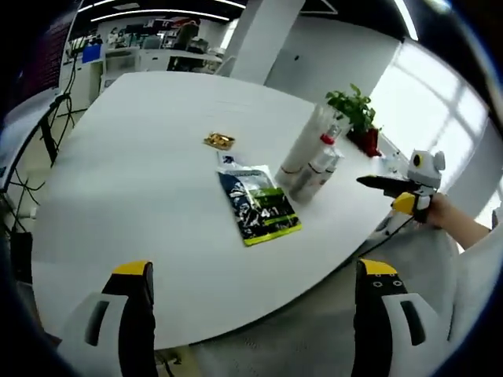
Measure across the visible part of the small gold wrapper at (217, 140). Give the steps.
Physical size ~ 6.5 cm
Edges: (206, 137), (232, 145)
Size in the image = sqrt((232 - 206)**2 + (145 - 137)**2) = 27 px
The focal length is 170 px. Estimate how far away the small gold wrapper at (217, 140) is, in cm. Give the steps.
Depth = focal length * physical size / size in the image = 170 * 6.5 / 27 = 40.9 cm
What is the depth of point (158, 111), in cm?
38.4
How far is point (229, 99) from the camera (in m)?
0.624
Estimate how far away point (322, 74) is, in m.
2.256
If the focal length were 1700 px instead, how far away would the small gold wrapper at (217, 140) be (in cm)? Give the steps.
Depth = focal length * physical size / size in the image = 1700 * 6.5 / 27 = 409.3 cm
